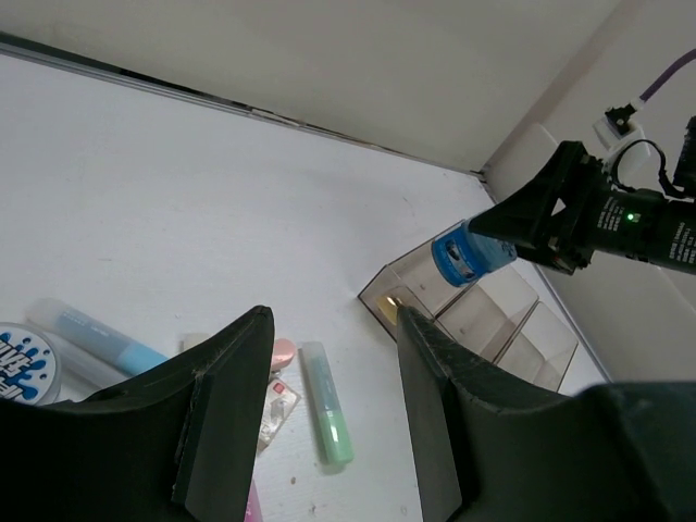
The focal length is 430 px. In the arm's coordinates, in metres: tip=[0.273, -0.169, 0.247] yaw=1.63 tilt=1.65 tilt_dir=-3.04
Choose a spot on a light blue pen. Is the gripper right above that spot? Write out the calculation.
Light blue pen: pixel (98, 332)
Going straight down, the gripper lands at: (182, 497)
Offset right in the image ≈ -0.095 m
Offset up in the image ≈ 0.101 m
Image right, in the arm's axes = (cos(yaw), sin(yaw)) = (cos(1.63), sin(1.63)) = (-0.059, 0.998)
Image up, in the arm's axes = (-sin(yaw), cos(yaw)) = (-0.998, -0.059)
Move = offset right * image right + offset up * image up = -0.095 * (-0.059, 0.998) + 0.101 * (-0.998, -0.059) = (-0.095, -0.101) m
Goal = tip + move = (0.273, -0.169) + (-0.095, -0.101) = (0.178, -0.270) m
Length of the move = sqrt((-0.095)^2 + (-0.101)^2) = 0.139 m
Lined up (within 0.02 m)? 0.139 >= 0.02, so no
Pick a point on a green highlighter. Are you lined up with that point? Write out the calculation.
Green highlighter: pixel (327, 402)
Going straight down, the gripper lands at: (182, 497)
Offset right in the image ≈ 0.106 m
Offset up in the image ≈ 0.093 m
Image right, in the arm's axes = (cos(yaw), sin(yaw)) = (cos(1.63), sin(1.63)) = (-0.059, 0.998)
Image up, in the arm's axes = (-sin(yaw), cos(yaw)) = (-0.998, -0.059)
Move = offset right * image right + offset up * image up = 0.106 * (-0.059, 0.998) + 0.093 * (-0.998, -0.059) = (-0.099, 0.100) m
Goal = tip + move = (0.273, -0.169) + (-0.099, 0.100) = (0.174, -0.069) m
Length of the move = sqrt((-0.099)^2 + 0.100^2) = 0.141 m
Lined up (within 0.02 m)? 0.141 >= 0.02, so no
